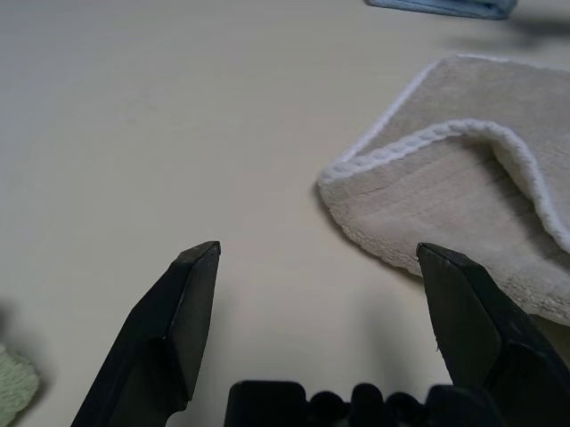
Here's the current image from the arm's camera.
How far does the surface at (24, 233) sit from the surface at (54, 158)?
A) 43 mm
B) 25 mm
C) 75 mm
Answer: C) 75 mm
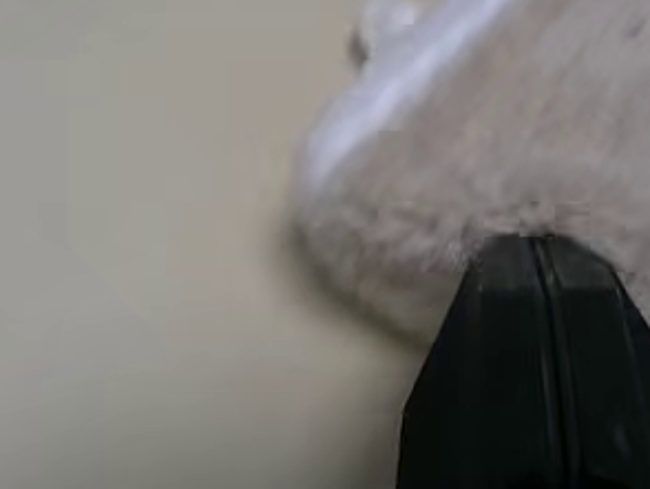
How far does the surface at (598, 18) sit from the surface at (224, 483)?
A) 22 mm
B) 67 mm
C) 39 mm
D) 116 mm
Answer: D) 116 mm
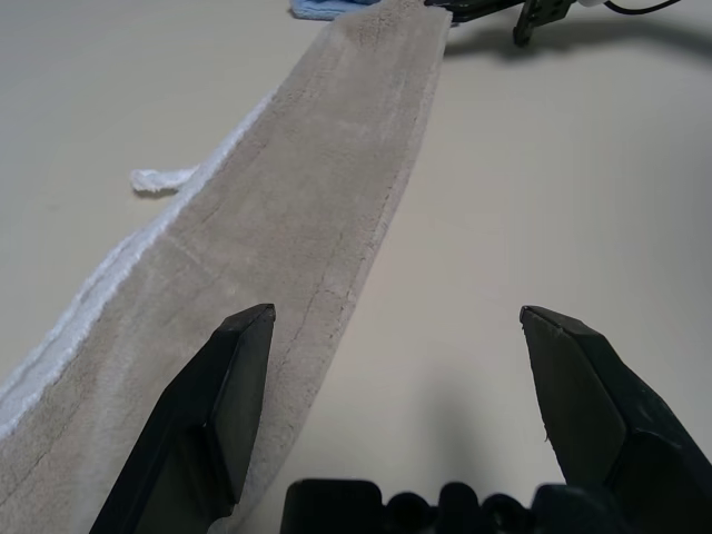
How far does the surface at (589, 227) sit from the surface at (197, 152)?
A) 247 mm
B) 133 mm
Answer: A) 247 mm
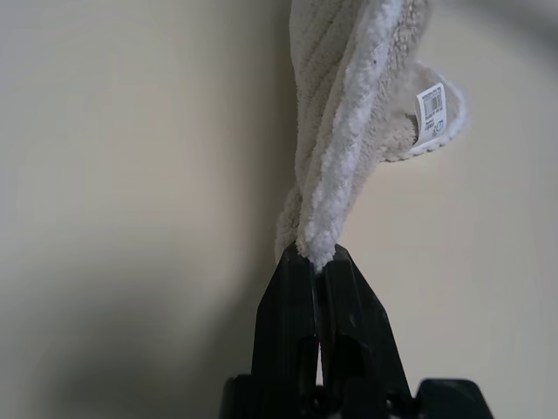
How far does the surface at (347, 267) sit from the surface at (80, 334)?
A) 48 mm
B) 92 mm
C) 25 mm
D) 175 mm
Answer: B) 92 mm
